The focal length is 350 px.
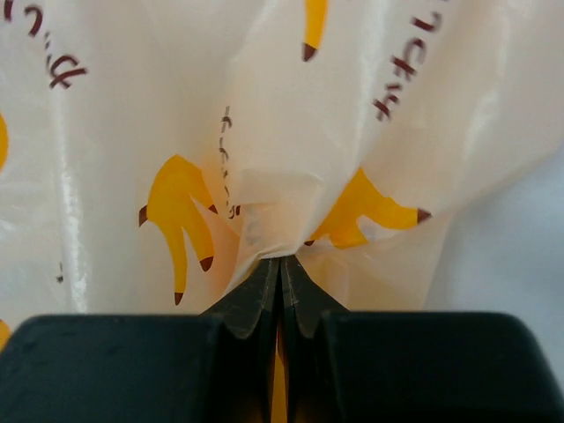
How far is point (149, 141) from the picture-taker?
17.8 cm

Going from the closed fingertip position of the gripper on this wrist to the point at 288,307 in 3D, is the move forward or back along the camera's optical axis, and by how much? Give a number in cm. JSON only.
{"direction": "back", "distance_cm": 6.6}

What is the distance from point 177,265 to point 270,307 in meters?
0.104

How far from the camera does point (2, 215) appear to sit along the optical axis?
7.46 inches

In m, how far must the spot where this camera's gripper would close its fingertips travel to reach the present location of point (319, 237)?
0.029

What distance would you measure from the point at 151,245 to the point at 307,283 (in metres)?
0.107

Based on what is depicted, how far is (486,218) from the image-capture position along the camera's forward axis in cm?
16.5

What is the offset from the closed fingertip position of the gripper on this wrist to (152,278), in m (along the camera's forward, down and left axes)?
(0.027, 0.012, 0.066)

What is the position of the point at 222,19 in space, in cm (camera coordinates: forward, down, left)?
(17.2, -10.0, 2.9)

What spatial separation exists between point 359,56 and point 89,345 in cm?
16.1

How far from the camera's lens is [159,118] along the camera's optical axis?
18.0cm

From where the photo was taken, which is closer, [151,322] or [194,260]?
[151,322]

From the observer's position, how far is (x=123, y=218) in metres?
0.175

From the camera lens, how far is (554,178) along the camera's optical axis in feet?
0.501

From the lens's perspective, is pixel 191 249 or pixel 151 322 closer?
pixel 151 322

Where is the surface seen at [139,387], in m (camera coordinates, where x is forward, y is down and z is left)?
(0.027, 0.014, 0.011)

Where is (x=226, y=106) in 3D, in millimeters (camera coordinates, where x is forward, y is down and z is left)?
(176, -57, 27)

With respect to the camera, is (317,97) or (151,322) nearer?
(151,322)

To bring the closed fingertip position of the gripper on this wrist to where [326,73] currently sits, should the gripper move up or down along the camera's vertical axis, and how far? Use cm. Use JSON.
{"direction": "up", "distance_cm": 8.7}

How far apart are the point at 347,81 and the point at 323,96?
13 mm

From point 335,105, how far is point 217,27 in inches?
2.98

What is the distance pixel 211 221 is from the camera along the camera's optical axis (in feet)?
0.581

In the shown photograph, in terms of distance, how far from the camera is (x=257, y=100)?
6.56 inches

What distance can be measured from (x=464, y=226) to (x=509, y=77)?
7.3 cm

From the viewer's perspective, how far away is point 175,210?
6.99 inches
